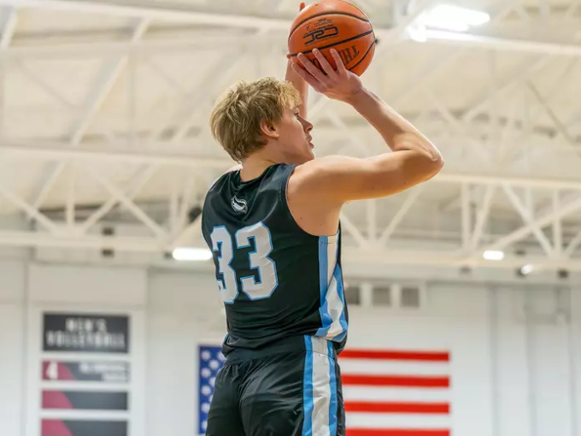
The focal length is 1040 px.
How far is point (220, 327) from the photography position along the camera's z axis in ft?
58.0

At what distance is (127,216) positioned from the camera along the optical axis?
57.3 ft

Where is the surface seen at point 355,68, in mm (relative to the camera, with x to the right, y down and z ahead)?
(228, -521, 3623)

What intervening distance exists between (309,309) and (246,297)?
208 mm

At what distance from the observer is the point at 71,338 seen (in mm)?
16992

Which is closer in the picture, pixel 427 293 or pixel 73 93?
pixel 73 93

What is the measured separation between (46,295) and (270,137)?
14320 mm

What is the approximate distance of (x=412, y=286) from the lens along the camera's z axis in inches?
745

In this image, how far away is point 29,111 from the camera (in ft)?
39.9

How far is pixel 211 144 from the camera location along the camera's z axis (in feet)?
37.7

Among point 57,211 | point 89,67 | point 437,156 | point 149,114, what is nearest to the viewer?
point 437,156

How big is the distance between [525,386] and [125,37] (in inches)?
447

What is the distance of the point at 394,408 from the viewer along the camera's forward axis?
18.3 metres

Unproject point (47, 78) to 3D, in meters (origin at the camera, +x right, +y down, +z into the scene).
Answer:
(-2.63, -1.51, 11.20)

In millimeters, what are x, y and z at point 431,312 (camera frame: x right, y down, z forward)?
(2581, 1723, 18917)

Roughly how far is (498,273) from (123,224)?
6.94 meters

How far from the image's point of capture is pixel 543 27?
28.7ft

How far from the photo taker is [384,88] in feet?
43.6

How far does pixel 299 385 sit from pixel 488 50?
9.68 metres

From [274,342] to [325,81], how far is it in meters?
0.83

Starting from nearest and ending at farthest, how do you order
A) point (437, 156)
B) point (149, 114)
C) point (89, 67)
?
point (437, 156) < point (89, 67) < point (149, 114)

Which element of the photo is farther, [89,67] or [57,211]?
[57,211]

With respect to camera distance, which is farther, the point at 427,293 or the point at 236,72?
the point at 427,293
